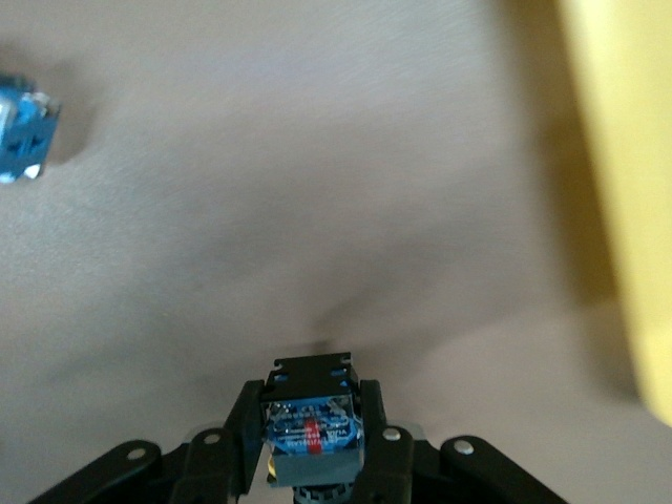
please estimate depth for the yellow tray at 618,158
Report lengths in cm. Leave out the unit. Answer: 13.4
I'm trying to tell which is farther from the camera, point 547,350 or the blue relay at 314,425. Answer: point 547,350
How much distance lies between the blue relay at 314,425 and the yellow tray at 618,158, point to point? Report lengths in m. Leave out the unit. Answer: 0.138
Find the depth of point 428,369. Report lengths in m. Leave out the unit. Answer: 0.196
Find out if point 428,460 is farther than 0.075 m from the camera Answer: yes
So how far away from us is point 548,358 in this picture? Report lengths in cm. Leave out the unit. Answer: 19.3
